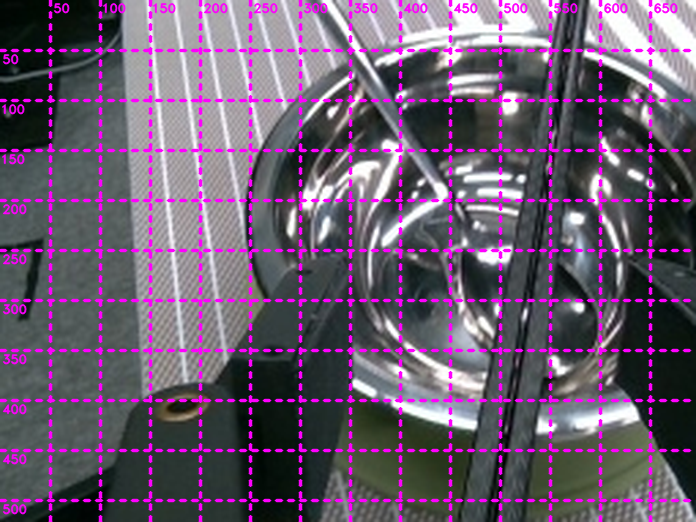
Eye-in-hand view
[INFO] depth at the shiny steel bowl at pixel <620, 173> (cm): 18.3
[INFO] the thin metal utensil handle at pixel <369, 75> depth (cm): 18.3
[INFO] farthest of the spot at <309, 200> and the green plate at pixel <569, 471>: spot at <309, 200>
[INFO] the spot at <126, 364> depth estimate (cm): 96.2
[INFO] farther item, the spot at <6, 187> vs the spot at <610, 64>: spot at <6, 187>
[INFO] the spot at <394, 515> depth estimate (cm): 16.1
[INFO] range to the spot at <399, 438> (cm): 16.4
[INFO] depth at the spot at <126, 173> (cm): 118.6
